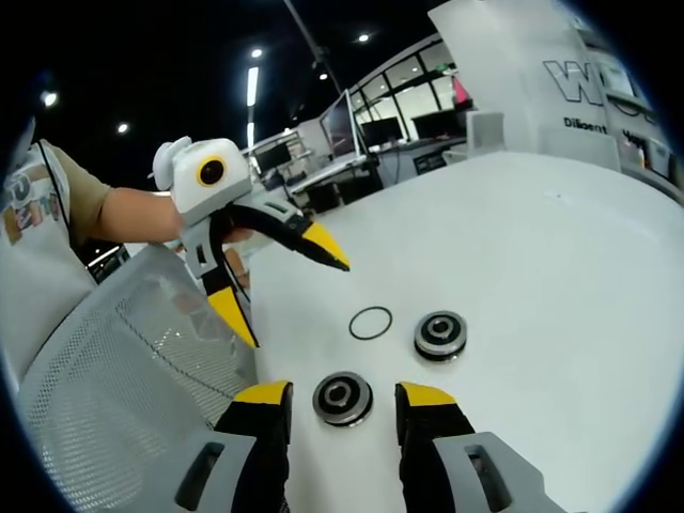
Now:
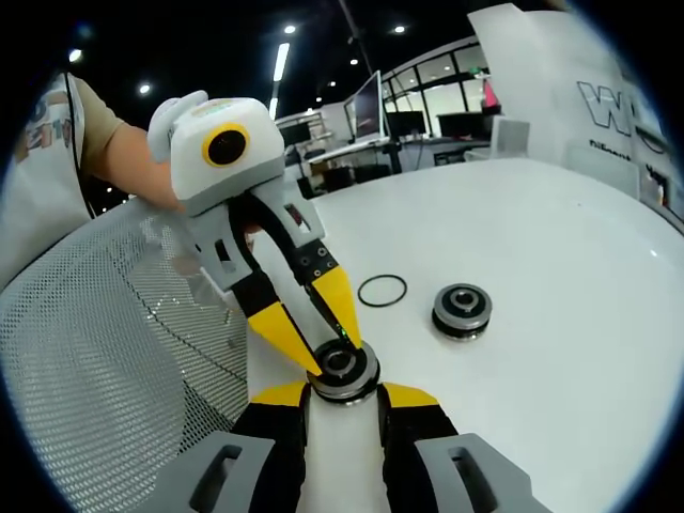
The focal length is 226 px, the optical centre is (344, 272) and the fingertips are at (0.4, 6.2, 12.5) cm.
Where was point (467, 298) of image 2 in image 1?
[443, 326]
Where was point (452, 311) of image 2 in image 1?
[430, 340]
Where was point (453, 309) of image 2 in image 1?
[431, 338]
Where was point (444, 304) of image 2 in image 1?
[423, 334]
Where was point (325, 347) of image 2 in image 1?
[325, 382]
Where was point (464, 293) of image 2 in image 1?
[440, 321]
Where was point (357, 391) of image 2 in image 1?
[358, 413]
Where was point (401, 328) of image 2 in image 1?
[388, 357]
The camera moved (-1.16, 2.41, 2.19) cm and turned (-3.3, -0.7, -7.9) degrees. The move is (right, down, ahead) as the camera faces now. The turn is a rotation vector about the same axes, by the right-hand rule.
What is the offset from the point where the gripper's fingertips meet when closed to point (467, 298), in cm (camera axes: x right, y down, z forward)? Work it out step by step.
Same point in image 1: (443, 326)
Lens distortion: too large to triangulate
Depth ≈ 13.8 cm
Right of the camera ≈ 8.4 cm
Down from the camera ≈ 1.8 cm
From the fingertips = (right, down, depth) − fingertips = (8.4, 1.8, 13.8) − (0.4, 6.2, 12.5) = (8.0, -4.4, 1.3) cm
Between the fingers? no
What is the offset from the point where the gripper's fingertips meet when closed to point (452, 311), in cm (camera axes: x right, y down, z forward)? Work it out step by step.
Same point in image 1: (430, 340)
Lens distortion: too large to triangulate
Depth ≈ 13.4 cm
Right of the camera ≈ 7.0 cm
Down from the camera ≈ 2.6 cm
From the fingertips = (right, down, depth) − fingertips = (7.0, 2.6, 13.4) − (0.4, 6.2, 12.5) = (6.6, -3.6, 0.9) cm
Between the fingers? no
